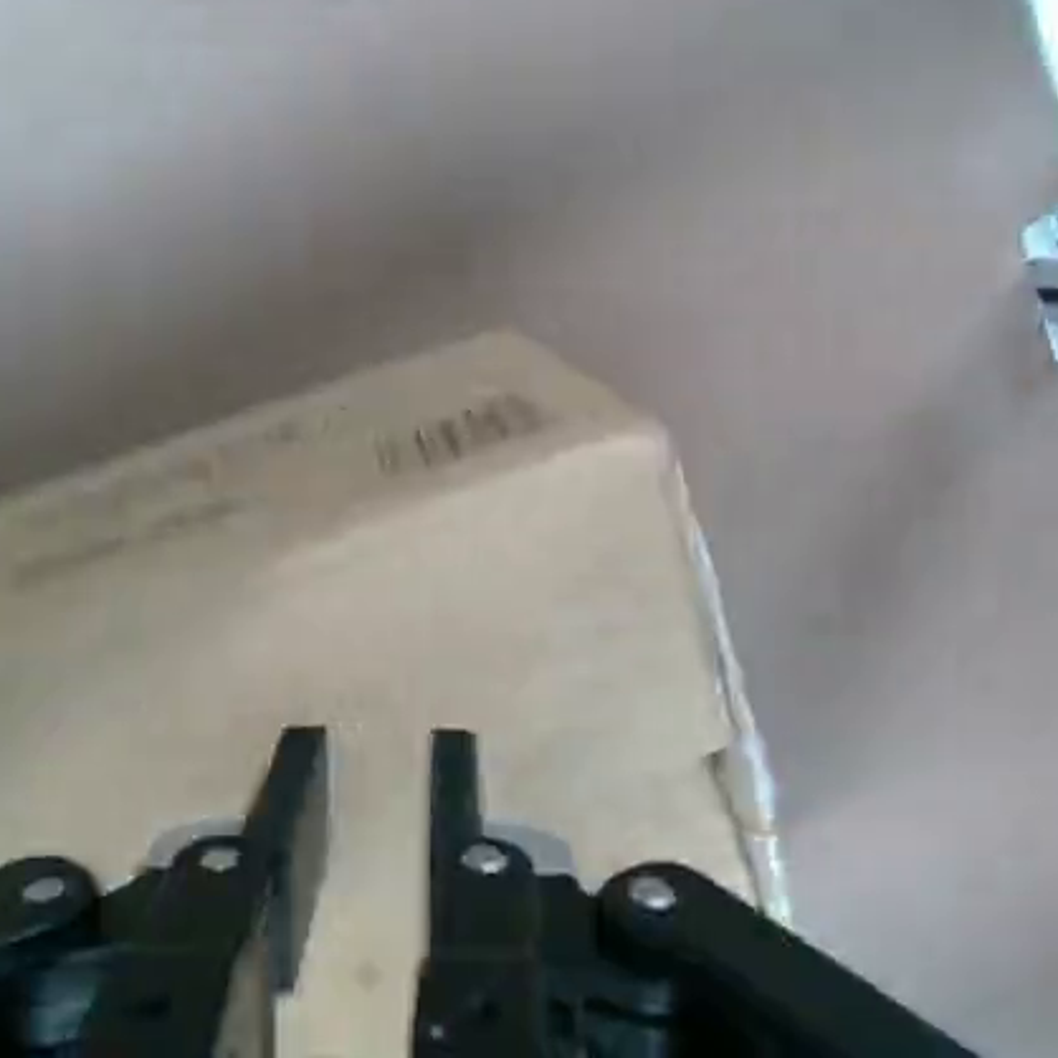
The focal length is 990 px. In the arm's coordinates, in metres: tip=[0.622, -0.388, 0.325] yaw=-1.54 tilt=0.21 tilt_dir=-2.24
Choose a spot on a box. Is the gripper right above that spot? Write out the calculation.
Box: at (380, 578)
Spot straight below the gripper: (339, 520)
Gap right in the picture ≈ 0.011 m
Gap up in the picture ≈ -0.014 m
Picture right, in the arm's axes = (cos(yaw), sin(yaw)) = (cos(-1.54), sin(-1.54)) = (0.031, -1.000)
Picture up, in the arm's axes = (-sin(yaw), cos(yaw)) = (1.000, 0.031)
Move = gap right · picture right + gap up · picture up = 0.011 · (0.031, -1.000) + (-0.014) · (1.000, 0.031) = (-0.014, -0.011) m
New position = tip + move = (0.622, -0.388) + (-0.014, -0.011) = (0.608, -0.399) m
Distance to move = √((-0.014)² + (-0.011)²) = 0.018 m
Lined up (within 0.02 m)? 0.018 < 0.02, so yes
